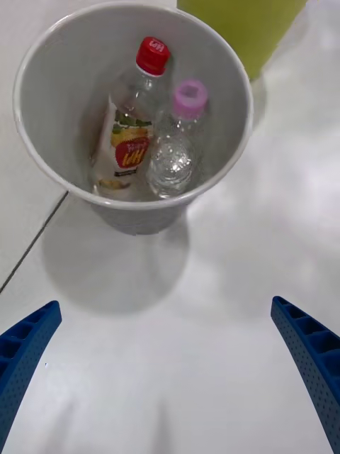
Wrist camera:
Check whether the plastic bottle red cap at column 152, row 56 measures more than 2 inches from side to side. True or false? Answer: False.
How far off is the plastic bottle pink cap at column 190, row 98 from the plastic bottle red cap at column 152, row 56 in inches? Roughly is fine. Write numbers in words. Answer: Three inches.
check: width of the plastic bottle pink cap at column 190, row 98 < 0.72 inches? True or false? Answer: False.
